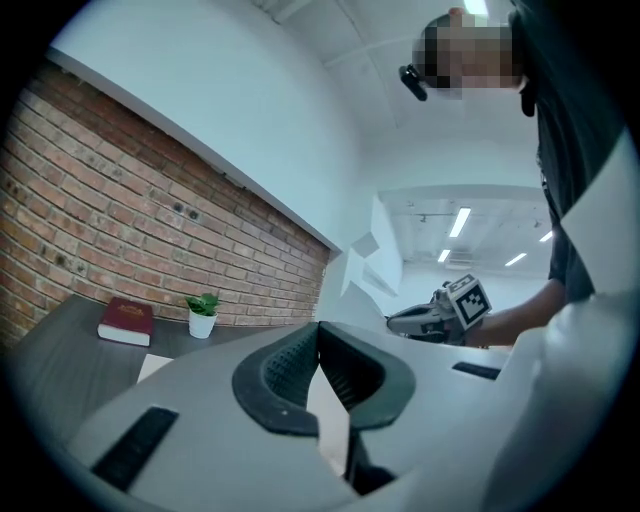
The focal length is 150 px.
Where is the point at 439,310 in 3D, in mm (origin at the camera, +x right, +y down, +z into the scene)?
(231, 111, 232)

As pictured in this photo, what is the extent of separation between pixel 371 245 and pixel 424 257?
5134 mm

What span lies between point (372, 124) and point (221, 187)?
79.37 inches

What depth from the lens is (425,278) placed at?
488.6cm

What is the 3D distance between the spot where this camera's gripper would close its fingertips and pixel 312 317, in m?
1.232

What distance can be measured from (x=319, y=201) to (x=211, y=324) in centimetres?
90.9

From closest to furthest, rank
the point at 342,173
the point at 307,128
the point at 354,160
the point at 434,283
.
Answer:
the point at 307,128 → the point at 342,173 → the point at 354,160 → the point at 434,283

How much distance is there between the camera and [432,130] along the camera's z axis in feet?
3.964

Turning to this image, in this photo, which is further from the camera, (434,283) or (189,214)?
(434,283)

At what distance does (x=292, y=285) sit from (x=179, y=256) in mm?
695

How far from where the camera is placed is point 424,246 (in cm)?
435.4

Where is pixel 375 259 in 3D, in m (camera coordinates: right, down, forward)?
(0.814, 0.097, 2.072)

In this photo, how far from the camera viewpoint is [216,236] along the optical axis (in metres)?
0.604

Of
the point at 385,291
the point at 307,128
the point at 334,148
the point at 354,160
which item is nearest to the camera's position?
the point at 307,128

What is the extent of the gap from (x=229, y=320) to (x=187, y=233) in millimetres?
459

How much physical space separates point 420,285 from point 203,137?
20.953ft

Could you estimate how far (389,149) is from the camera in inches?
57.65

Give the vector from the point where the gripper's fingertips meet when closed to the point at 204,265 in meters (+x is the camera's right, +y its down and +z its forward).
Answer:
(-0.507, 0.003, 0.457)

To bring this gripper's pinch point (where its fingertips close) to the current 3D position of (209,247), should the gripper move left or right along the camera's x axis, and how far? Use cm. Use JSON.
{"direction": "left", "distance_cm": 49.0}

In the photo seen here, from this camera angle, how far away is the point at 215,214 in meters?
0.591

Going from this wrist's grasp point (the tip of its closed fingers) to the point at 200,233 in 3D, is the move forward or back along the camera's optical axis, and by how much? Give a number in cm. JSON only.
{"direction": "forward", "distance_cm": 43.5}

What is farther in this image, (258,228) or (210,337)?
(258,228)

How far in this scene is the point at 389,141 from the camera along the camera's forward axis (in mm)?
1501

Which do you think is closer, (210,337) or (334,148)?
(210,337)

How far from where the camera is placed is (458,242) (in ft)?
11.686

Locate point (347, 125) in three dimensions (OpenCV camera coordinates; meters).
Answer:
(0.307, -1.353, 1.303)

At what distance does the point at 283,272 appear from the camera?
0.951 metres
